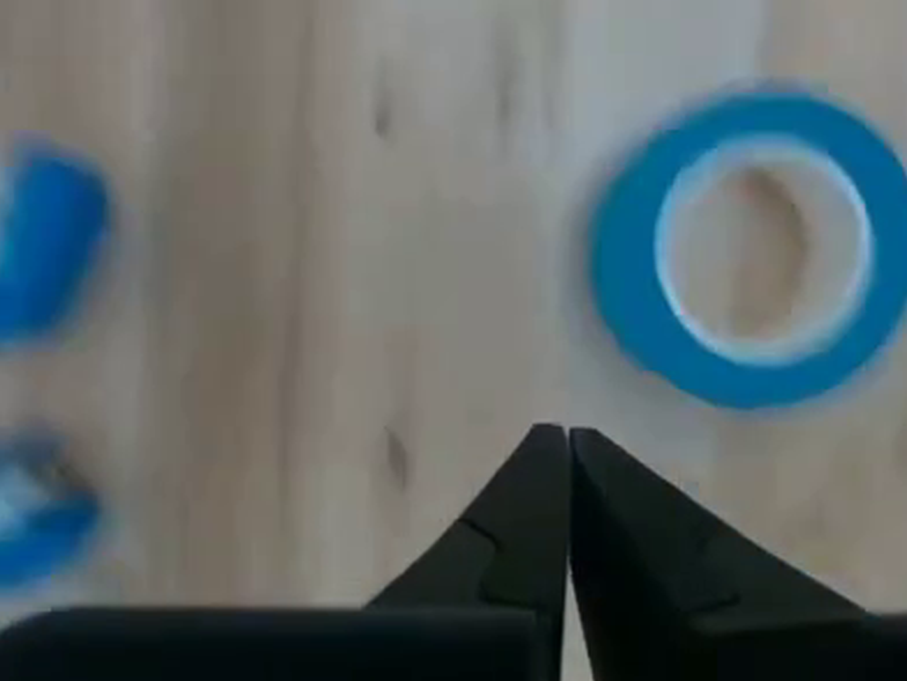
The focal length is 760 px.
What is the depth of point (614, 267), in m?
0.169
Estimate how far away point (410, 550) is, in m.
0.174
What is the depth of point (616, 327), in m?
0.170
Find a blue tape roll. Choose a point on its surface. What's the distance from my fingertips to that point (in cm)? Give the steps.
Where the fingertips would meet: pixel (569, 456), depth ≈ 10.9 cm
Blue tape roll: pixel (776, 116), depth ≈ 16.8 cm
Forward = object depth - fingertip depth = 16.8 - 10.9 = 5.9 cm
Right of the fingertips ≈ 5.2 cm
Down from the fingertips ≈ -6.5 cm
Straight-line distance = √(forward² + right² + down²) = √(5.9² + 5.2² + (-6.5)²) = 10.2 cm
